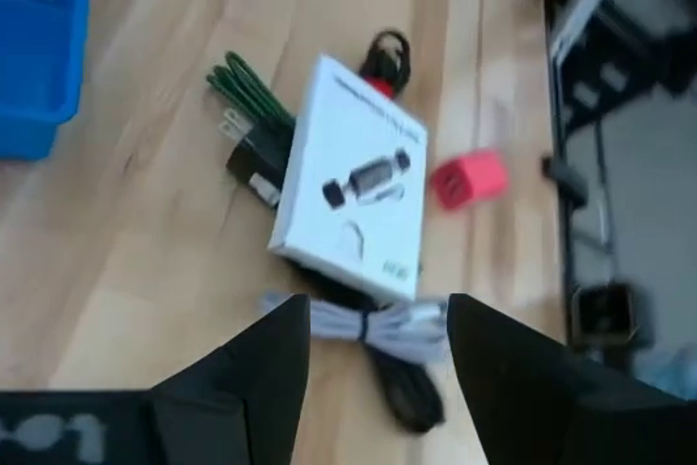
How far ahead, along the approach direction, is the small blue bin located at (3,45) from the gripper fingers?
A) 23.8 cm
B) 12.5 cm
B

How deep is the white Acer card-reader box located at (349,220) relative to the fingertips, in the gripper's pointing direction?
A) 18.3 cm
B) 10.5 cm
B

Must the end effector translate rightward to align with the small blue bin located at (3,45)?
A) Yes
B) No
B

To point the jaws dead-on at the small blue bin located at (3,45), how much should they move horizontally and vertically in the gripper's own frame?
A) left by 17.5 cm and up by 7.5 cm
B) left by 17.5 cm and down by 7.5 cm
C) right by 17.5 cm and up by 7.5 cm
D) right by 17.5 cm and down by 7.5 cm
A

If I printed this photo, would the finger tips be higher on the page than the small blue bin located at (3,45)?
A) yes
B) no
B

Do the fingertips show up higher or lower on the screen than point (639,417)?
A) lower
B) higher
B

